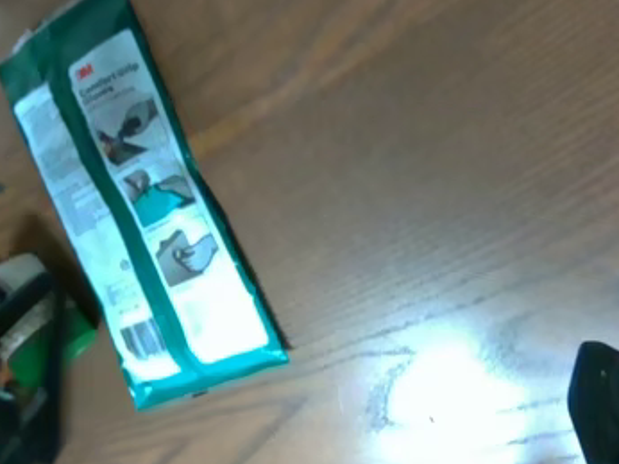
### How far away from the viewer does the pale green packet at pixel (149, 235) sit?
0.423 m

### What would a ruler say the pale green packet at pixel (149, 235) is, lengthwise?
0.303 m

